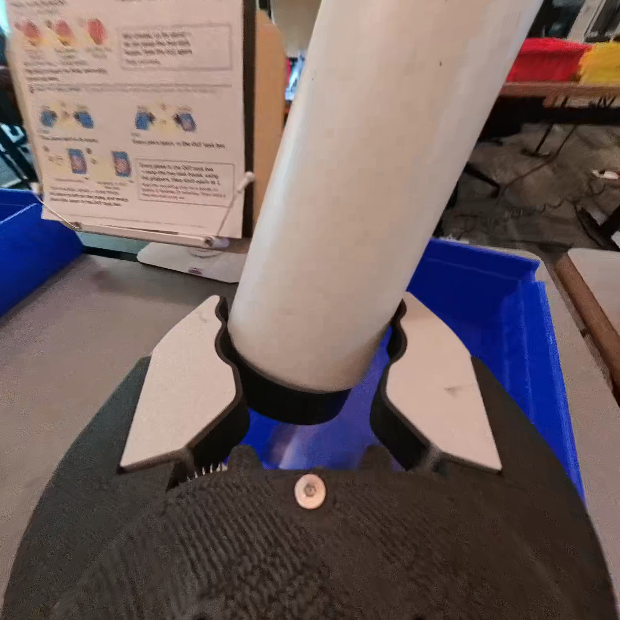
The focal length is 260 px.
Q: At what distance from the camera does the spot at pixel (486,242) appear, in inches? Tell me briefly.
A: From the viewpoint of this photo, the spot at pixel (486,242) is 63.5 inches away.
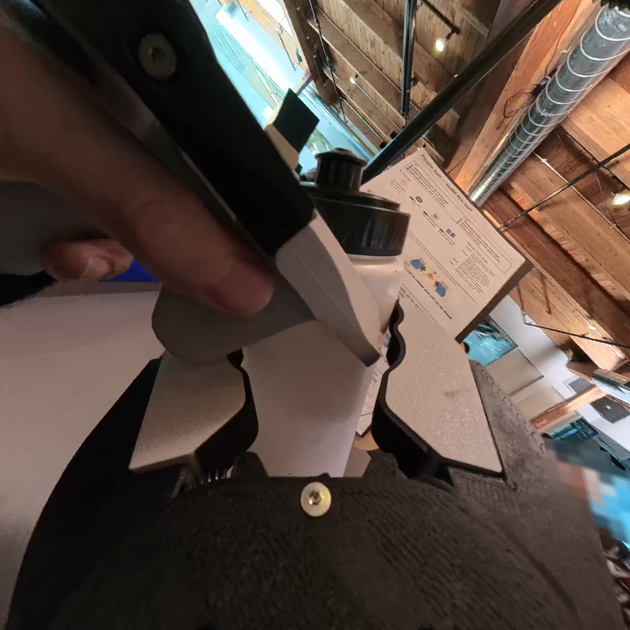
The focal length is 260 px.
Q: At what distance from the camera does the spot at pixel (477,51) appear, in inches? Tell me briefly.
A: From the viewpoint of this photo, the spot at pixel (477,51) is 120.7 inches away.
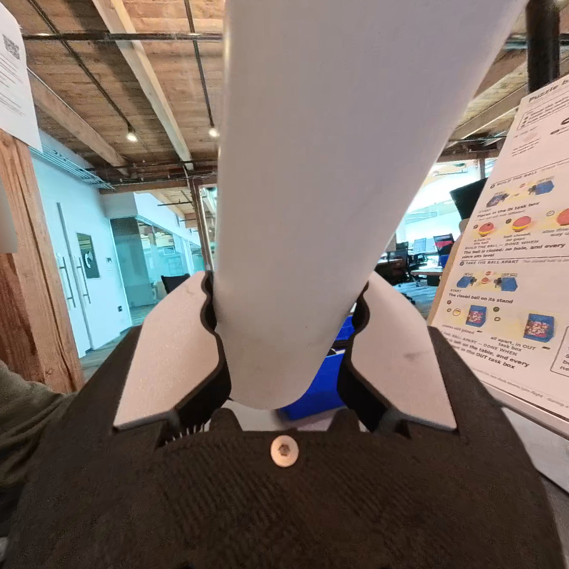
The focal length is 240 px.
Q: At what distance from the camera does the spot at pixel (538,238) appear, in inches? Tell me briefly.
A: From the viewpoint of this photo, the spot at pixel (538,238) is 10.8 inches away.
